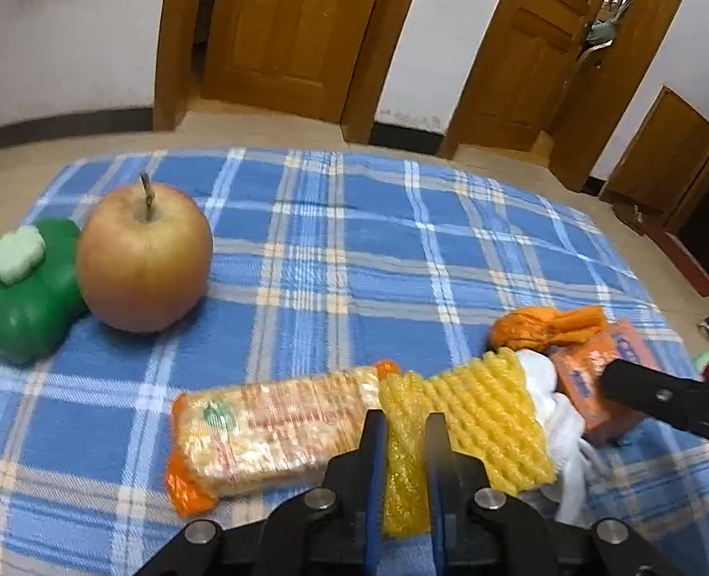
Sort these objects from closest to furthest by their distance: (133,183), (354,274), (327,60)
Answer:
(354,274)
(133,183)
(327,60)

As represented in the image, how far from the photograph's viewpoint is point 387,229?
10.69 inches

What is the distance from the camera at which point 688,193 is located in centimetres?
197.8

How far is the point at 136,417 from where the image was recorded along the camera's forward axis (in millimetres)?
142

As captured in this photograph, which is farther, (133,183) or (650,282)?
(650,282)

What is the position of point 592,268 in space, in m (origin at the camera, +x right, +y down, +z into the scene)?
(0.206, -0.021, 0.300)

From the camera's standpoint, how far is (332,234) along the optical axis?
0.255m

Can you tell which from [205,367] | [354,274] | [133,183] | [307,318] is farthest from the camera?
[133,183]

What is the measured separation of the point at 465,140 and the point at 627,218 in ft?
3.603

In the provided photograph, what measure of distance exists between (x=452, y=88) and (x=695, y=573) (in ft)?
6.001

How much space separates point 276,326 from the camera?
19.3cm

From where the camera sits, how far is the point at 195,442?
0.403 feet

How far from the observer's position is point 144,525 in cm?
11.2

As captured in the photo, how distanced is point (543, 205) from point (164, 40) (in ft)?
5.273

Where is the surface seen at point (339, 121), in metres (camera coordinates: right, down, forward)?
(-0.094, -0.823, 1.840)

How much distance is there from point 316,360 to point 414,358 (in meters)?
0.050

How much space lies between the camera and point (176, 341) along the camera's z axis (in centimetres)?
17.4

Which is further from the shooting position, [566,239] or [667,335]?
[566,239]

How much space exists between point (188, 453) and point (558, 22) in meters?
2.443

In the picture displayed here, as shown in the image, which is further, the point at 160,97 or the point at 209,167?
the point at 160,97

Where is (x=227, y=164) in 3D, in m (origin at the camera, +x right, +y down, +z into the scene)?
(-0.102, -0.098, 0.293)

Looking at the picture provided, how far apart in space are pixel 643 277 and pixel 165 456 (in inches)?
78.94

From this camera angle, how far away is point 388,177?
0.324m
